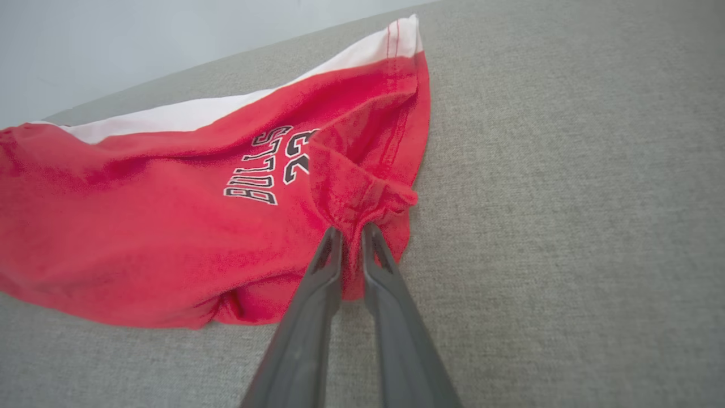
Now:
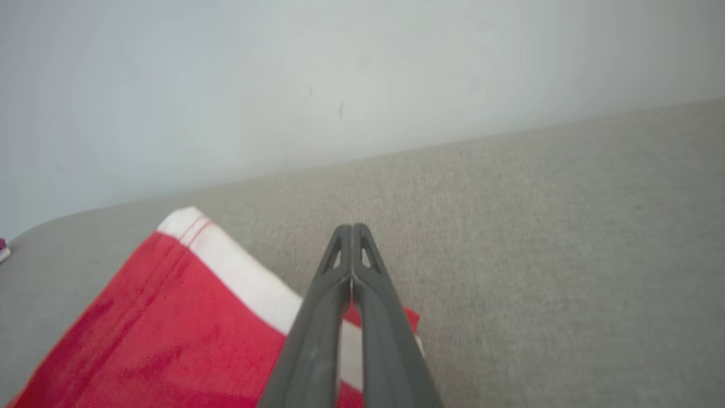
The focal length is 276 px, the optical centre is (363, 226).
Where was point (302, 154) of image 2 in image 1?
[262, 45]
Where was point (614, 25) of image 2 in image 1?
out of view
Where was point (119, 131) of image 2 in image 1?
[84, 23]
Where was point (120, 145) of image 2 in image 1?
[87, 40]
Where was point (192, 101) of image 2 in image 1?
out of view
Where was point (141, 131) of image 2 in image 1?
[105, 23]
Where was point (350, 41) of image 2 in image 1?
out of view
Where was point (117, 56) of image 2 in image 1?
out of view
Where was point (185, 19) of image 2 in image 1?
out of view
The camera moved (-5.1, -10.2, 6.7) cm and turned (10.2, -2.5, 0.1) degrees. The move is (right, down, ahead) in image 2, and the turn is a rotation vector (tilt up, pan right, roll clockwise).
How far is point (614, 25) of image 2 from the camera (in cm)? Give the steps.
In image 1: out of view, so can't triangulate
Depth by eye: about 28.6 cm
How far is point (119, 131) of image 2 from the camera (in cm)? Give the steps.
In image 1: (84, 23)
Lens distortion: too large to triangulate
Depth by eye: about 44.0 cm
